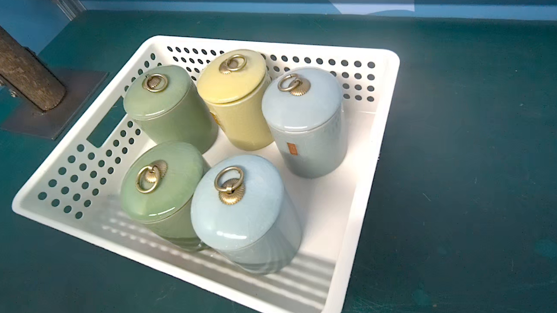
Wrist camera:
To place the base plate at (x=30, y=121) at the pale blue canister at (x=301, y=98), the robot would have to move it horizontally to the right in the image.
For the white perforated basket at (x=68, y=197) to get to the pale blue canister, it must be dragged across the image to the right.
toward the pale blue canister, the camera-relative depth direction for the base plate at (x=30, y=121): closer
Judged by distance to the camera, the base plate at (x=30, y=121) versus the white perforated basket at (x=68, y=197) is farther.
In this shot, the vertical image direction of the base plate at (x=30, y=121) with respect to the white perforated basket at (x=68, y=197) is up.
Looking at the image, the white perforated basket at (x=68, y=197) is positioned relative to the pale blue canister in this vertical direction: down.
